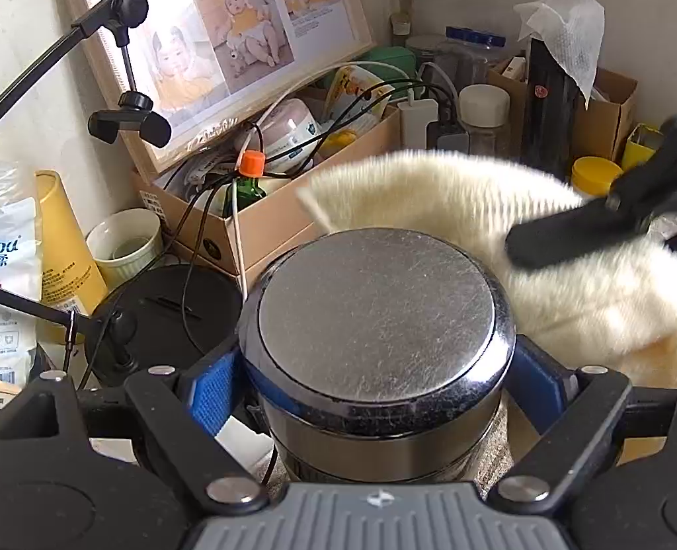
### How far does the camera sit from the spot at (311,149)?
53.1 cm

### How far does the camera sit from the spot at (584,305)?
14.3 cm

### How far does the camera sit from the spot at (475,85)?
58.9 cm

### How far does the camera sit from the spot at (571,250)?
15.0 cm

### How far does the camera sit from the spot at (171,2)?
44.4 cm

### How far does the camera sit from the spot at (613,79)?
57.8 cm

